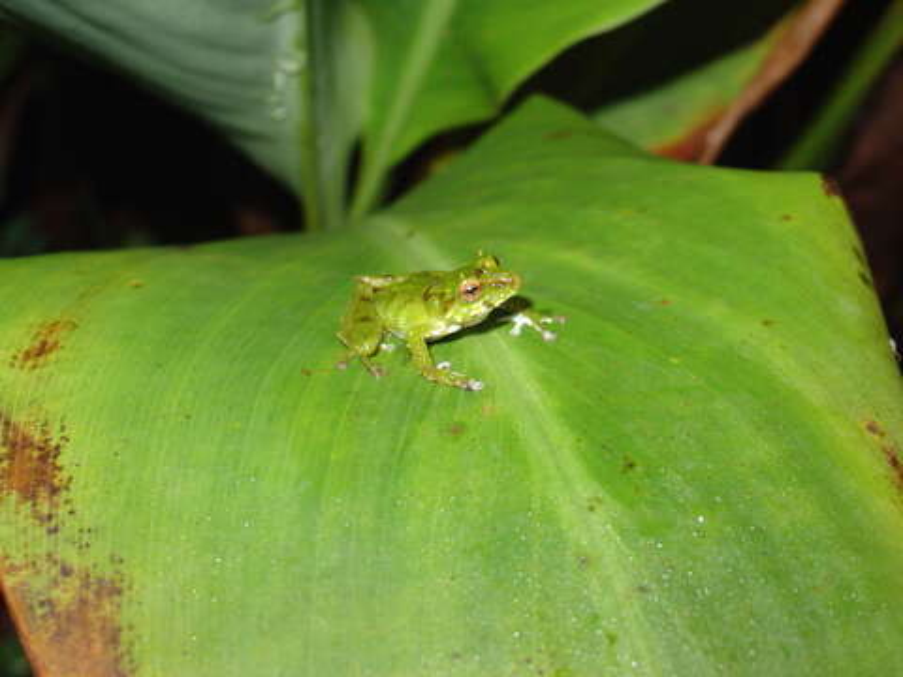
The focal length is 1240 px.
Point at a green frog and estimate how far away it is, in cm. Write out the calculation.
Position in the image: (429, 313)
Edges: (339, 331), (561, 318)
Apparent size = √((561 − 339)² + (331 − 318)²) = 222 px
True size ≈ 2.8 cm
Distance = focal length × true size / apparent size = 1240 × 2.8 / 222 = 15.6 cm
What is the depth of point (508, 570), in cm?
12.5
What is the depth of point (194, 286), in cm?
15.5
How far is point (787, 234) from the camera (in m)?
0.15
